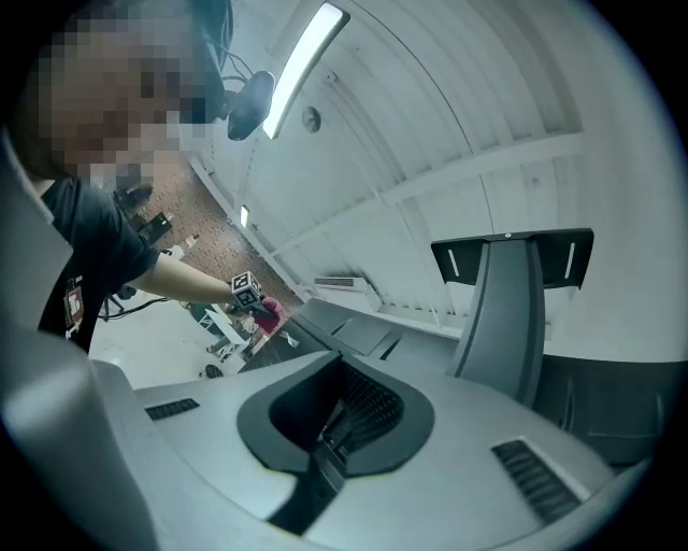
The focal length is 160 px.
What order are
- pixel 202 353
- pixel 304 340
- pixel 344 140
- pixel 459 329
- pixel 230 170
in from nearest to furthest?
pixel 304 340 < pixel 344 140 < pixel 459 329 < pixel 202 353 < pixel 230 170

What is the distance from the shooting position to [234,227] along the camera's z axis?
3715mm

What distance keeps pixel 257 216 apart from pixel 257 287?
365.2 cm

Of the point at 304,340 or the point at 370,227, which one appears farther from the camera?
the point at 370,227

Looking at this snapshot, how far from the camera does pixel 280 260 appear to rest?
162.84 inches

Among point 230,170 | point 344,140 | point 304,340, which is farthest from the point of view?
point 230,170

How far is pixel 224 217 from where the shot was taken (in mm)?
3535

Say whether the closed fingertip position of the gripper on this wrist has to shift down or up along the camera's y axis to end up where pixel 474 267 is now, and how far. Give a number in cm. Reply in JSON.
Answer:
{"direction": "up", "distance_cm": 6.4}

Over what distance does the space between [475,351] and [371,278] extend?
238.5 centimetres

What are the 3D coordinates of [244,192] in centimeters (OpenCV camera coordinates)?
(-206.6, -172.8, 291.8)

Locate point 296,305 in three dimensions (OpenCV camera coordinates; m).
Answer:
(-1.370, 0.940, 4.679)

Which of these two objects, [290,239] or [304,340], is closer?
[304,340]

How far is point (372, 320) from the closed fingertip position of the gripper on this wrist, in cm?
29.2

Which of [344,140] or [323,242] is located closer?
[344,140]

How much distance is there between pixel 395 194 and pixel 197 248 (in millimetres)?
4475

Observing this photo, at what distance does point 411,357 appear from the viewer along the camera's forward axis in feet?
0.787

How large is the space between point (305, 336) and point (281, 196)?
2.517 meters

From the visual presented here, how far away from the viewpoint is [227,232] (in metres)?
3.615

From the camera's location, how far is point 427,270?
1675 millimetres

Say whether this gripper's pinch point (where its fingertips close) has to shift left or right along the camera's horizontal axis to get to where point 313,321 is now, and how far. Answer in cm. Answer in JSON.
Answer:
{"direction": "left", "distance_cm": 8.3}

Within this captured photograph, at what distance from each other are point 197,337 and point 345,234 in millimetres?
3545

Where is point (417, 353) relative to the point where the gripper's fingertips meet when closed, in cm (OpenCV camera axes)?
(13.4, 8.2, 13.5)

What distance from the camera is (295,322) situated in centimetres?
53.9

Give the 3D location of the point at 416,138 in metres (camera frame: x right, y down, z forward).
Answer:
(0.521, -0.947, 0.878)

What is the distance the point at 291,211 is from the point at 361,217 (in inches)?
51.90

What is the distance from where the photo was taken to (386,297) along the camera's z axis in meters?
2.573

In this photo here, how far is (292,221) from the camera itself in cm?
264.3
